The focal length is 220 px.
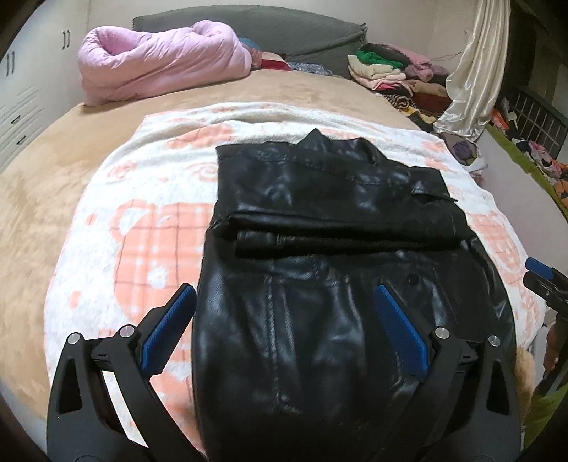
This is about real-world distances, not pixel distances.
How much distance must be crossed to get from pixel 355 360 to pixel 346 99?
1.05 meters

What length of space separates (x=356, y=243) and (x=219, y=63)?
37.87 inches

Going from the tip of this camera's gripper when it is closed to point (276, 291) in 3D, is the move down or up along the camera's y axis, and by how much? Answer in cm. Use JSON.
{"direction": "down", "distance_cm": 2.5}

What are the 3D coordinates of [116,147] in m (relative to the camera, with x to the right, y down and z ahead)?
(-0.383, -0.181, 0.367)

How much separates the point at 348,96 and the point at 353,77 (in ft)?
3.14

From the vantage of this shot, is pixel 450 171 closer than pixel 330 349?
No

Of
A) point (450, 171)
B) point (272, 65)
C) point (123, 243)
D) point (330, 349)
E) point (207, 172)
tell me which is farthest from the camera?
point (272, 65)

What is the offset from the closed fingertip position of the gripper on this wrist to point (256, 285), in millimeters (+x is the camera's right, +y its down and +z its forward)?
(-25, 19, 64)

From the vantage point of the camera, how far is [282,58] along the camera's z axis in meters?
1.49

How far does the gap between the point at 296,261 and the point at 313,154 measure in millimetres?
172

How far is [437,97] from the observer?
129.0cm

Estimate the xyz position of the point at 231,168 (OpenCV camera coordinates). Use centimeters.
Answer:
(-7.1, -7.9, 28.5)

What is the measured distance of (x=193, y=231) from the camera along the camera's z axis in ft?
0.80

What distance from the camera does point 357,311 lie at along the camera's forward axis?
0.19 meters

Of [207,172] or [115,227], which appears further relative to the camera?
[207,172]

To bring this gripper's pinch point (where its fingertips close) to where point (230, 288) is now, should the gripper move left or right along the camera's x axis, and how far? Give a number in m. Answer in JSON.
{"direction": "left", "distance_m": 0.047}

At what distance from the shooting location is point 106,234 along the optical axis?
0.21m

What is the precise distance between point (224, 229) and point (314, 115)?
0.48 m

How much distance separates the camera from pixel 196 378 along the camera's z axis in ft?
0.41

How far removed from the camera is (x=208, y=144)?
0.39 meters

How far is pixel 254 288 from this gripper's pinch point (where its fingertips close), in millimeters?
70

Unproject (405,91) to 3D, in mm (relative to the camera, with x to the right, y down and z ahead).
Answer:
(964, -1067, 1283)

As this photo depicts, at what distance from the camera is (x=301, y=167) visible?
29.0 centimetres

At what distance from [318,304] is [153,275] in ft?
0.55

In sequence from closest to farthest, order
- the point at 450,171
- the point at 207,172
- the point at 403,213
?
1. the point at 403,213
2. the point at 207,172
3. the point at 450,171

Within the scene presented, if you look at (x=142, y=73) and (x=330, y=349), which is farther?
(x=142, y=73)

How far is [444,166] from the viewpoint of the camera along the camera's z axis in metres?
0.55
